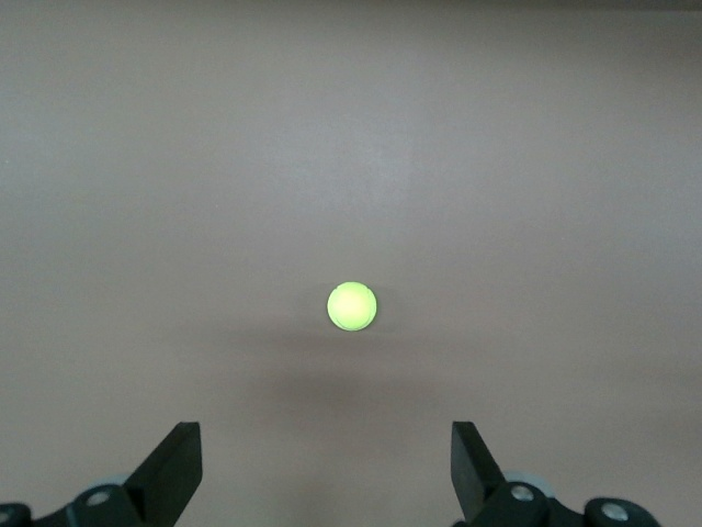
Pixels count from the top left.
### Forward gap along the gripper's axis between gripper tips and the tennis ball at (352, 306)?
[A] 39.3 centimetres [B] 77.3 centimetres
A

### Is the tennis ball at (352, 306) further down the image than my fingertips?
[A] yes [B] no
B

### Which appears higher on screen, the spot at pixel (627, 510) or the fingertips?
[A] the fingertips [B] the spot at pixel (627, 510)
A

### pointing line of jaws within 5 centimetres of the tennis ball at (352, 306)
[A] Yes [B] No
A

